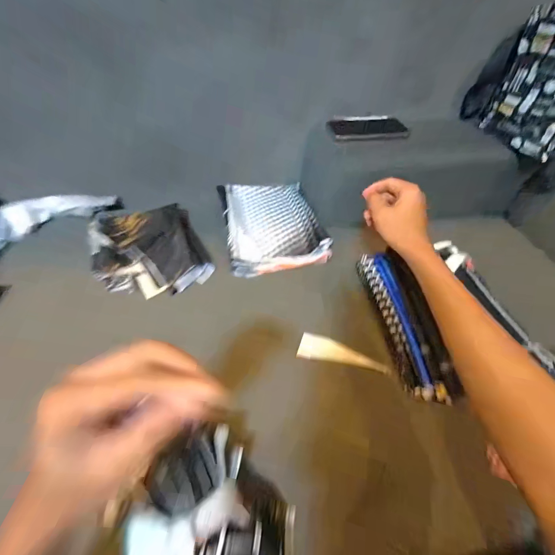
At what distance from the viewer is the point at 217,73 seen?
0.60 metres

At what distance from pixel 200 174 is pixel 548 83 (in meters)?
0.71

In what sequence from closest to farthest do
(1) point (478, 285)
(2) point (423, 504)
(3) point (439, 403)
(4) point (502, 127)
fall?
(2) point (423, 504)
(3) point (439, 403)
(1) point (478, 285)
(4) point (502, 127)

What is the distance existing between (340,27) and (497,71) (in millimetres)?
358

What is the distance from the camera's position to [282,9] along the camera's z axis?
586mm

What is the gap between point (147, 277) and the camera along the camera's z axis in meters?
0.56

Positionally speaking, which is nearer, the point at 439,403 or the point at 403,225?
the point at 403,225

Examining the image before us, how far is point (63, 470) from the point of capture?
0.463 ft

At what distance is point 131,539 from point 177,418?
19.7 centimetres

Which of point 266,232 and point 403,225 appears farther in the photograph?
point 266,232

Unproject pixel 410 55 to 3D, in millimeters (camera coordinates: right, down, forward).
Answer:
(304, -506, 651)

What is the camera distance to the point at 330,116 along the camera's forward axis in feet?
2.37

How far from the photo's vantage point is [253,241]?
23.20 inches

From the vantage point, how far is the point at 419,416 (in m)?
0.40

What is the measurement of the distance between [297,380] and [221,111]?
59.4cm

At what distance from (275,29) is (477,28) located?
42.5 centimetres

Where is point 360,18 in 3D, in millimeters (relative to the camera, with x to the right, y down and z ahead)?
(178, -556, 612)

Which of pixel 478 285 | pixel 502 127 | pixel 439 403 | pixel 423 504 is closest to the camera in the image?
pixel 423 504

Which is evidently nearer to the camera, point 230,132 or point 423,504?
point 423,504

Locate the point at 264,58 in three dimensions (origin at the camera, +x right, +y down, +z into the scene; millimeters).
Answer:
(-29, -484, 629)

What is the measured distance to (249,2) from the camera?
0.56 metres

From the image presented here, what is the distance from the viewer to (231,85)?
2.067 ft

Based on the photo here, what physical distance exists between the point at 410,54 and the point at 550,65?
0.27m
